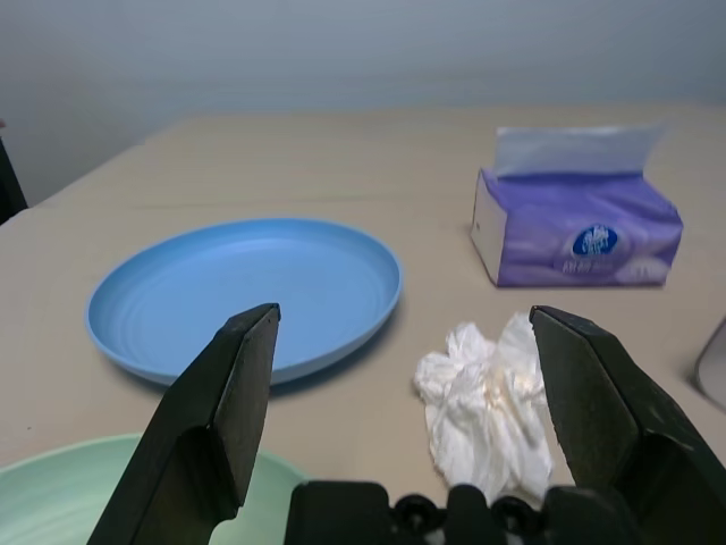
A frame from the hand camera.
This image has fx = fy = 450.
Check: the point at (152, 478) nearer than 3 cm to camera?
No
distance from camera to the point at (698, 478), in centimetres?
6.5 cm or so.
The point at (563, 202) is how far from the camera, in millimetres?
I'd estimate 290 mm.
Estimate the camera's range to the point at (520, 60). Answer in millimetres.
The camera is 1082 mm from the point at (520, 60).
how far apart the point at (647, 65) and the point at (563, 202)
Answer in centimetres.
Straight line: 106.4 cm.
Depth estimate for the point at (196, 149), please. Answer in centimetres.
Its depth is about 71.2 cm.
